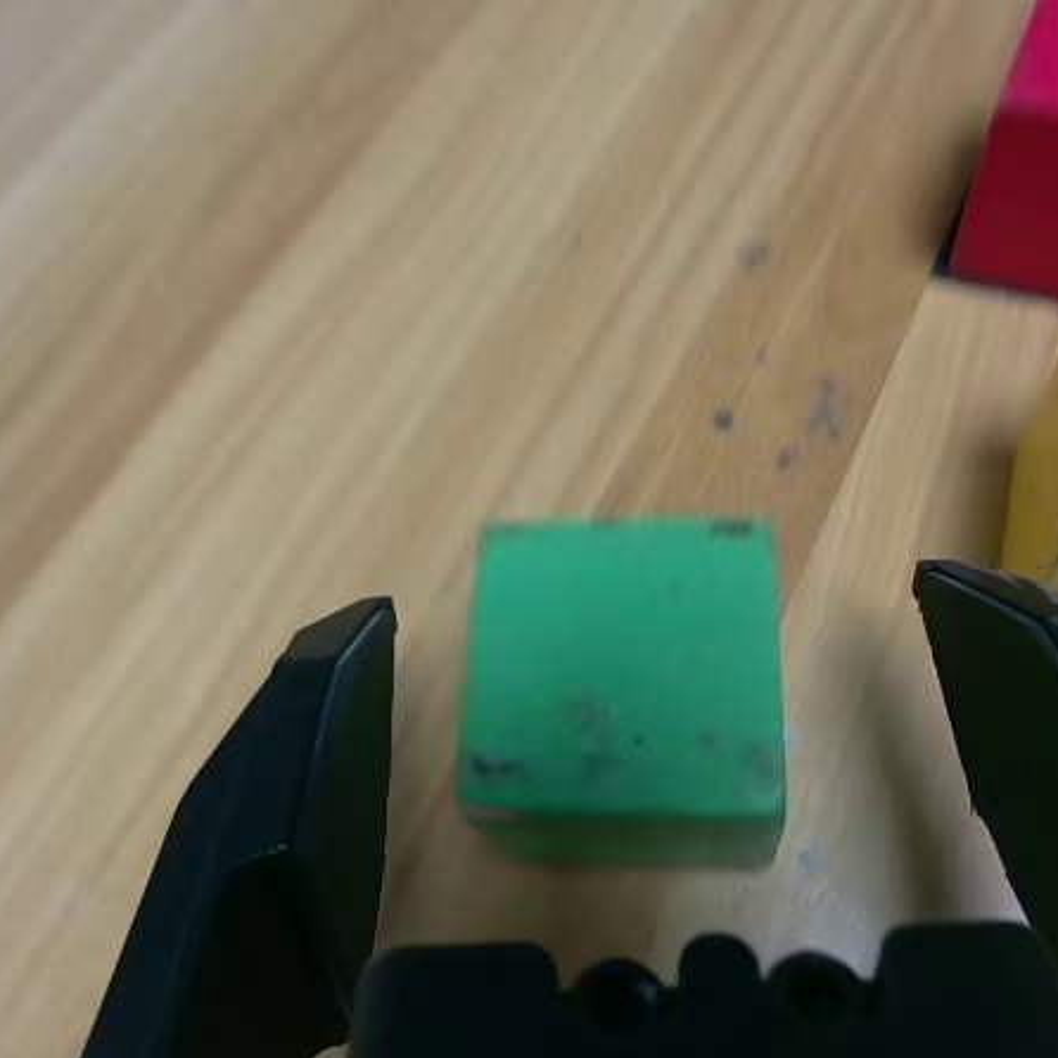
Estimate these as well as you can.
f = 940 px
From the lens, the green block is about 12 cm away.
The true width of the green block is 4 cm.
